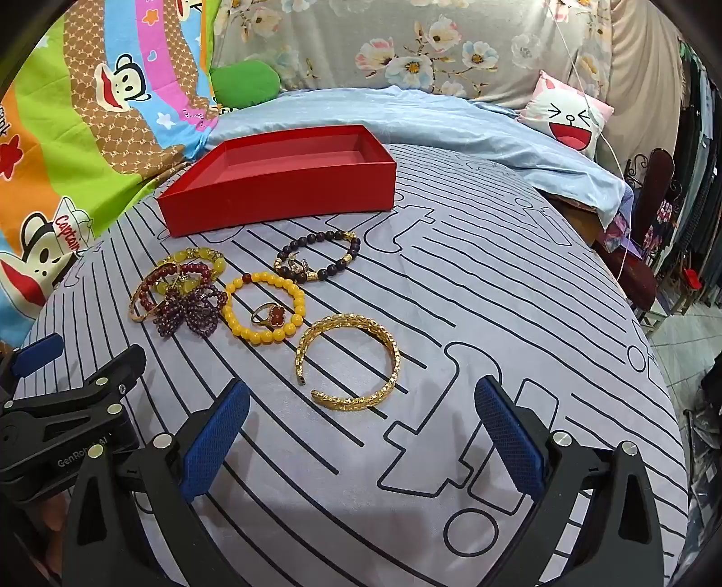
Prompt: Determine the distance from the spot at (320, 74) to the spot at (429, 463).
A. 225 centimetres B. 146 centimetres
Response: B

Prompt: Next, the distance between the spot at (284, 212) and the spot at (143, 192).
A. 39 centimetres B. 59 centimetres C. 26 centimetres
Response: A

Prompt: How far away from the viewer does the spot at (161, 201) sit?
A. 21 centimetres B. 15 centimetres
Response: A

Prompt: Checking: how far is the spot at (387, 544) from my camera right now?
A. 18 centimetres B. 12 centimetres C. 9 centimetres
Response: C

